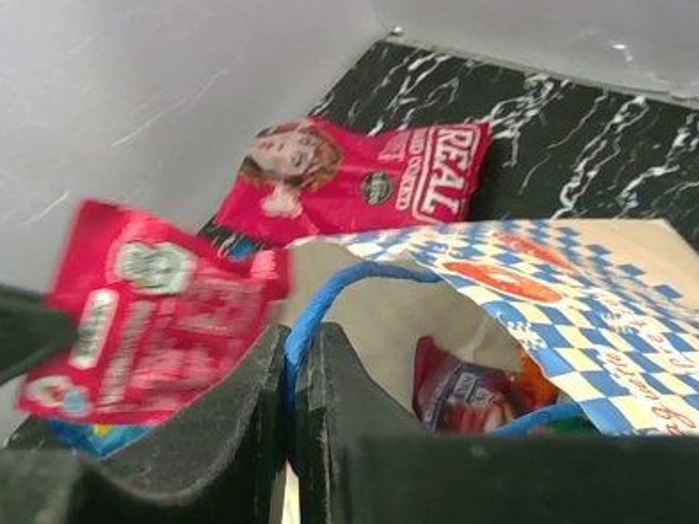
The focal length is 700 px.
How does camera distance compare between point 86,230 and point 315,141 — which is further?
point 315,141

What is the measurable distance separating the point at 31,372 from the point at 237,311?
81mm

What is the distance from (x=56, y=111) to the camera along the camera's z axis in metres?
0.72

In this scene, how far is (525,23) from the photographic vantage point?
74.6 centimetres

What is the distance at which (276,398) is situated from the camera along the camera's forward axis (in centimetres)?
11.6

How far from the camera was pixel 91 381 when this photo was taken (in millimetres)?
266

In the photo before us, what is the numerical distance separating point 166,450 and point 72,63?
0.72 m

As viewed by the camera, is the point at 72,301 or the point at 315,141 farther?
the point at 315,141

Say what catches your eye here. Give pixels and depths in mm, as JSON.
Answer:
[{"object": "pink-red bag", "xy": [354, 180], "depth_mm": 657}]

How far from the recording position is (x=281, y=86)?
0.88 meters

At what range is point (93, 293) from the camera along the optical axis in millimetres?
260

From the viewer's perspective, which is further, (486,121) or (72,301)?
(486,121)

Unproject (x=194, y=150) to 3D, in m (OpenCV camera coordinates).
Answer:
(-0.187, -0.135, 0.839)

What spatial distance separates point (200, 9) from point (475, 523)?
2.686 feet

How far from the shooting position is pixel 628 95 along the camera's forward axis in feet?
2.23

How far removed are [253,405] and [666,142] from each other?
0.62 m

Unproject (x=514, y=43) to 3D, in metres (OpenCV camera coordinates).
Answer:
(0.183, -0.242, 0.775)

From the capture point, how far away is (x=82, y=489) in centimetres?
3.9
